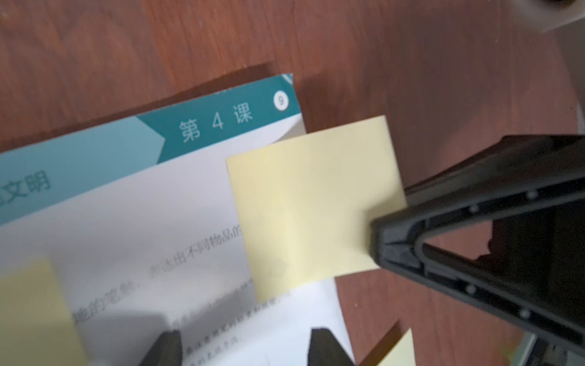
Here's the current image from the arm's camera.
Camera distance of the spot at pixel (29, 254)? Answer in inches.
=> 2.7
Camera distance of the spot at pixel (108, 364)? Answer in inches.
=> 3.3
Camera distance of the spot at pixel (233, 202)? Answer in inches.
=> 4.2
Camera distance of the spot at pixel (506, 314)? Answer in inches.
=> 4.9
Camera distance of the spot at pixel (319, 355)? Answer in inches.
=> 3.6
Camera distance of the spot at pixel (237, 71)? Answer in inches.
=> 4.2
